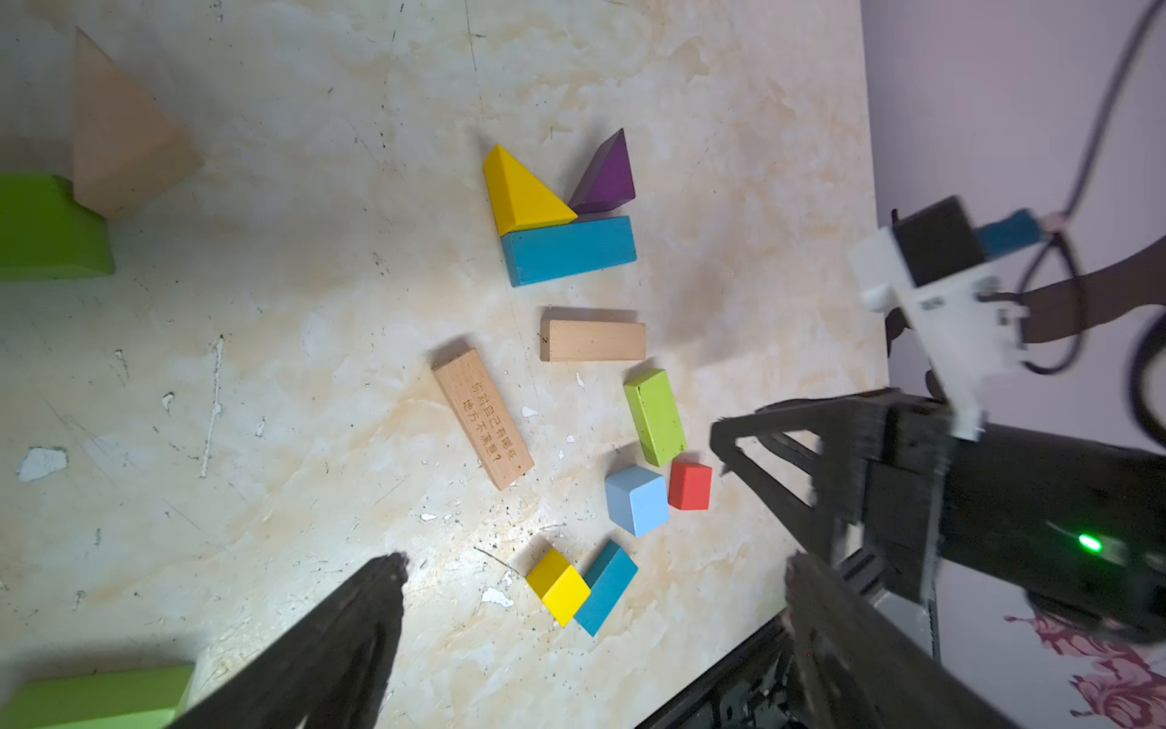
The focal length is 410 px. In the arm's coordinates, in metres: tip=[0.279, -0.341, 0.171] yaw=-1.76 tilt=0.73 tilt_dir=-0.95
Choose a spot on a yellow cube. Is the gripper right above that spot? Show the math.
Yellow cube: at (556, 583)
Where the gripper would land: (440, 454)
Error right in the image ~ 0.063 m
Error up in the image ~ -0.073 m
Image right, in the arm's axes = (cos(yaw), sin(yaw)) = (cos(-1.76), sin(-1.76)) = (-0.188, -0.982)
Image up, in the arm's axes = (-sin(yaw), cos(yaw)) = (0.982, -0.188)
Move = error right * image right + error up * image up = 0.063 * (-0.188, -0.982) + (-0.073) * (0.982, -0.188) = (-0.084, -0.048) m
Goal = tip + move = (0.279, -0.341) + (-0.084, -0.048) = (0.195, -0.389) m
Length of the move = sqrt((-0.084)**2 + (-0.048)**2) = 0.097 m
Lined up (within 0.02 m)? 0.097 >= 0.02, so no
